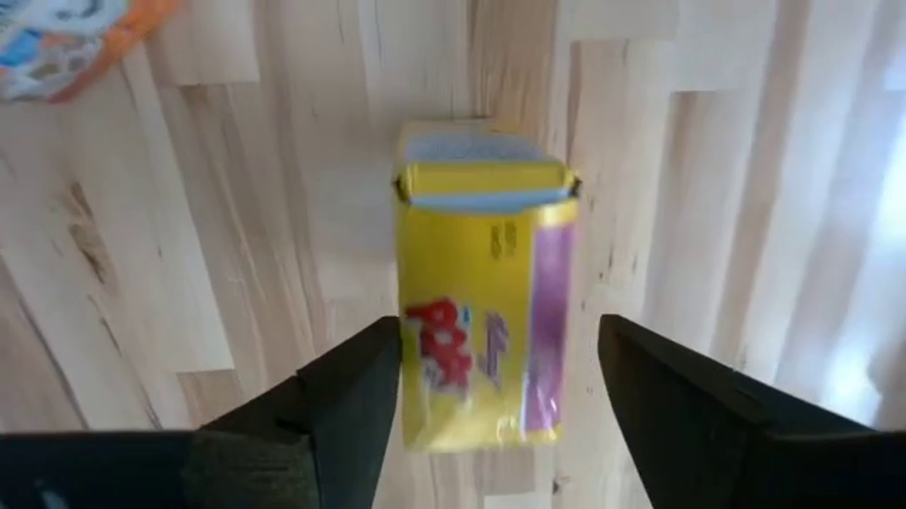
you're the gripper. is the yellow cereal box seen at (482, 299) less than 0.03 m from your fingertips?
Yep
